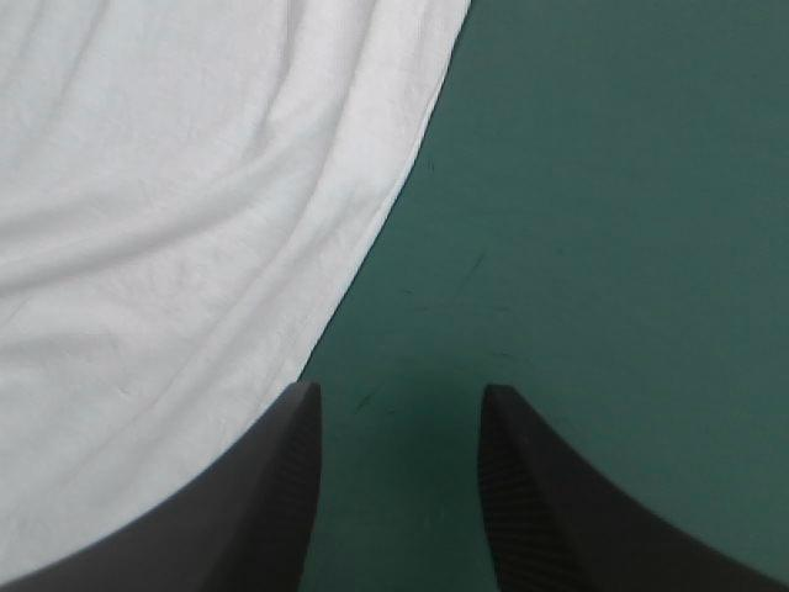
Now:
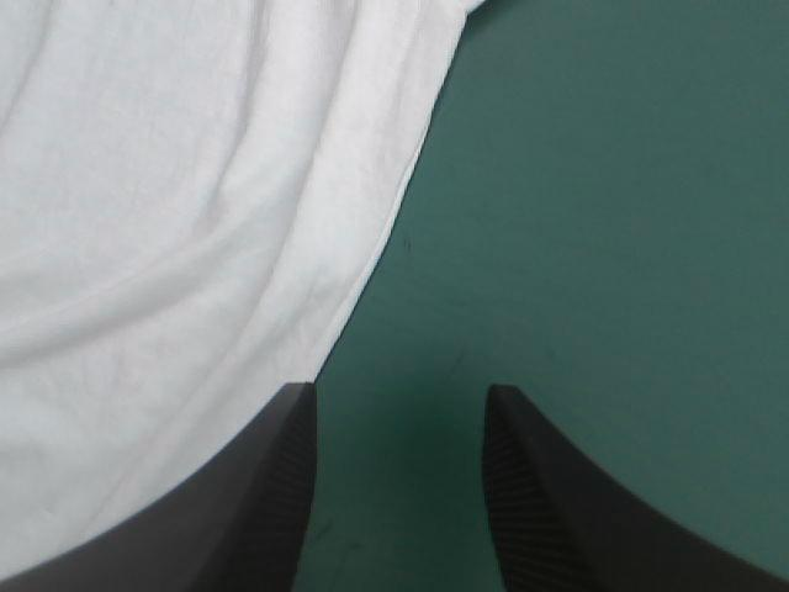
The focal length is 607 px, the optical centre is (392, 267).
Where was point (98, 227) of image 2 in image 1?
[159, 155]
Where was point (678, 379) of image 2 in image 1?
[671, 266]
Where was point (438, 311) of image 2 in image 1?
[460, 218]
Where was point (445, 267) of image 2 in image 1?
[465, 181]
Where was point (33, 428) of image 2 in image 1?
[106, 325]
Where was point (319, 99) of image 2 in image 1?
[351, 43]
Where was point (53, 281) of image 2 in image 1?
[121, 201]
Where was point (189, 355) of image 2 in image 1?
[243, 260]
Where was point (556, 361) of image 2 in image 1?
[565, 256]
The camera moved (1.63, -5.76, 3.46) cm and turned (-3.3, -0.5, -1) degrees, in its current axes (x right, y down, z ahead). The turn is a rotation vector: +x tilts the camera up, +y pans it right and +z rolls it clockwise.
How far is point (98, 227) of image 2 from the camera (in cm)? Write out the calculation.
Same point in image 1: (159, 155)
Lens distortion: small
With the camera's turn undone = (159, 155) rotated by (3.3, 0.5, 1) degrees = (164, 115)
Shift in y = 115 - 227 = -112 px
Pixels from centre = 115 - 267 = -152 px
Depth = (focal length × move down - pixels from centre × move ahead) / shift = (607 × (-5.76) - (-152) × 3.46) / (-112) = (-3496.32 - (-525.92)) / (-112) = -2970.4 / (-112) = 26.5 cm
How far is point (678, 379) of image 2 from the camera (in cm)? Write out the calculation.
Same point in image 1: (671, 266)
Lens distortion: small
With the camera's turn undone = (671, 266) rotated by (3.3, 0.5, 1) degrees = (678, 236)
Shift in y = 236 - 379 = -143 px
Pixels from centre = 236 - 267 = -31 px
Depth = (focal length × move down - pixels from centre × move ahead) / shift = (607 × (-5.76) - (-31) × 3.46) / (-143) = (-3496.32 - (-107.26)) / (-143) = -3389.06 / (-143) = 23.7 cm
